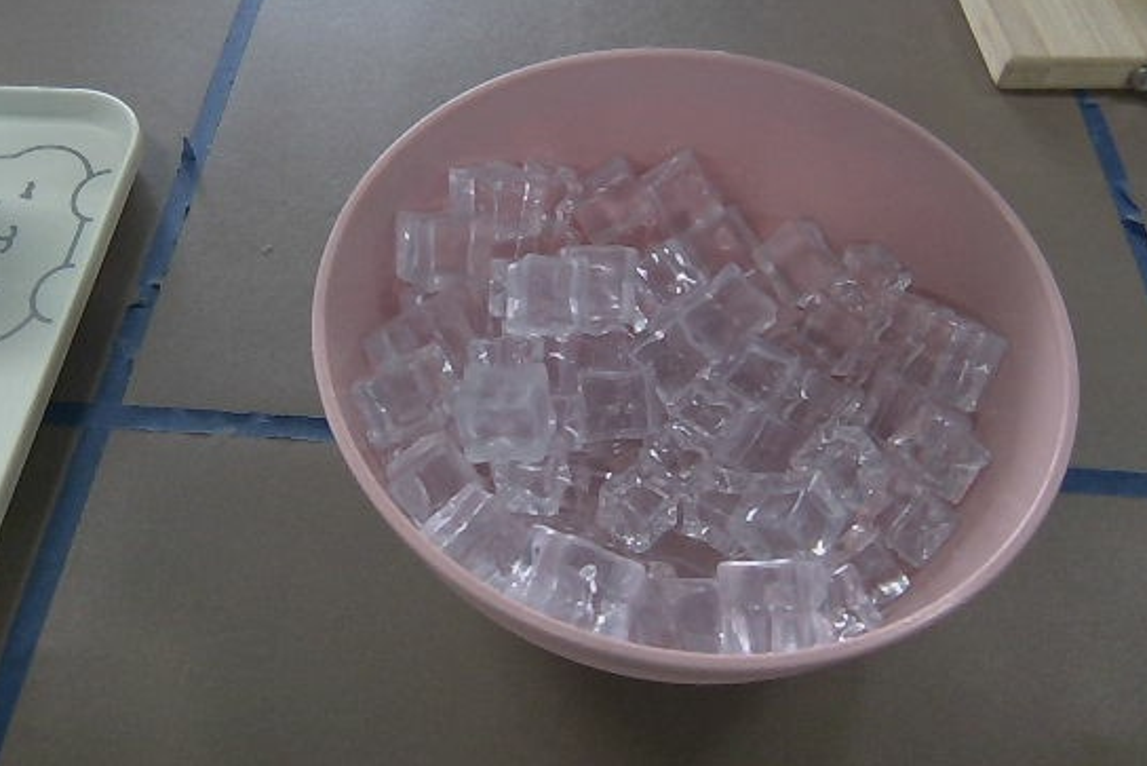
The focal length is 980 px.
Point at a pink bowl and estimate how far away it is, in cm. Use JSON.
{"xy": [793, 142], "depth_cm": 32.3}
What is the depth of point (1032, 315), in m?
0.281
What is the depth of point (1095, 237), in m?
0.411
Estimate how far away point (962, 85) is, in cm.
46.0
